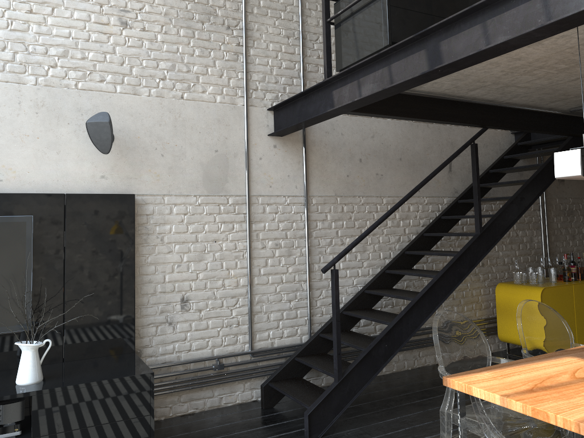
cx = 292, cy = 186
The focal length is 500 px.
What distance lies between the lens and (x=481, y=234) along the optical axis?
4356 millimetres

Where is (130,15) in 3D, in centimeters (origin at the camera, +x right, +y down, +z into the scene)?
(-128, -135, 400)

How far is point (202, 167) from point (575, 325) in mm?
4183

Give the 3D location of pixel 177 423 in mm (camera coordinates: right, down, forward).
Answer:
(-861, 1778, 3781)

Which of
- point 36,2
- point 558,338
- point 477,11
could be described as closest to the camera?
point 477,11

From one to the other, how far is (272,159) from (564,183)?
4.13 metres

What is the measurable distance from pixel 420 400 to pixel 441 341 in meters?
1.70

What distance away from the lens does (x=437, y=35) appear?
9.03 feet

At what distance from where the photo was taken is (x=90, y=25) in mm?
3853

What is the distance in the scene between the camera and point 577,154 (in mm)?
2149

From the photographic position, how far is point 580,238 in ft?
21.3

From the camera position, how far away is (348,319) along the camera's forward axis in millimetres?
4462

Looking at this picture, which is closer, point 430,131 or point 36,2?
point 36,2

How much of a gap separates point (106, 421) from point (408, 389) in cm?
256

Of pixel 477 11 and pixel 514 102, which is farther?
pixel 514 102

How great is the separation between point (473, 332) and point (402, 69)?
1.57 meters

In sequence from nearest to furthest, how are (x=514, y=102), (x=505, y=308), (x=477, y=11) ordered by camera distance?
(x=477, y=11), (x=514, y=102), (x=505, y=308)

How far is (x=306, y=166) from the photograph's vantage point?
4612 millimetres

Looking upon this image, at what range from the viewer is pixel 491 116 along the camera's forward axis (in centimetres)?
437

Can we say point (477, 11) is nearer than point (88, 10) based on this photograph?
Yes

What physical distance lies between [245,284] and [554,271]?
3.41 metres

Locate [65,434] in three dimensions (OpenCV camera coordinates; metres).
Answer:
(-1.31, 1.44, 2.92)

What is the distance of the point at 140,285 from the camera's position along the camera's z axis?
387 centimetres
